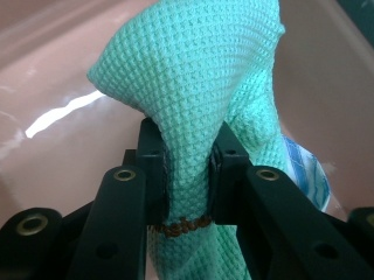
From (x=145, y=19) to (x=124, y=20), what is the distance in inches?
4.47

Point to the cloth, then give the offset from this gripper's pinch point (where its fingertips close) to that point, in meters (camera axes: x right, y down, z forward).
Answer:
(197, 87), offset (0.004, -0.019, -0.030)

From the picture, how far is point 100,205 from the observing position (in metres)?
0.062

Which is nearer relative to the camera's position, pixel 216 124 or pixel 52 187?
pixel 216 124

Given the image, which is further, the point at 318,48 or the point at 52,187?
the point at 52,187

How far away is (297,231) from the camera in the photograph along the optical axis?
57 mm

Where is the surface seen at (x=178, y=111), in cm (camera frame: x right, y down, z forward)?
(-0.3, -0.9, 8.3)

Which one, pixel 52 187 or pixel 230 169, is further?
pixel 52 187

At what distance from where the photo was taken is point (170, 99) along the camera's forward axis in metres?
0.082

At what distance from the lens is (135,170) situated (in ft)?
0.254

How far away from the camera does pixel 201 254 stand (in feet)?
0.310

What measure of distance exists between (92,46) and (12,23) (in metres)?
0.052

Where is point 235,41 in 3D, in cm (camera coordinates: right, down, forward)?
(1.6, -3.4, 8.8)

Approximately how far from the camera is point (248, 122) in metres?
0.113

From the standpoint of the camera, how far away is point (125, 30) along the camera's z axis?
0.080 metres

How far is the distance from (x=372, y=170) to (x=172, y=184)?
121mm

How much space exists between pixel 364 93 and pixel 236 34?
7.9cm

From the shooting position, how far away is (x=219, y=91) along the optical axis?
86 mm
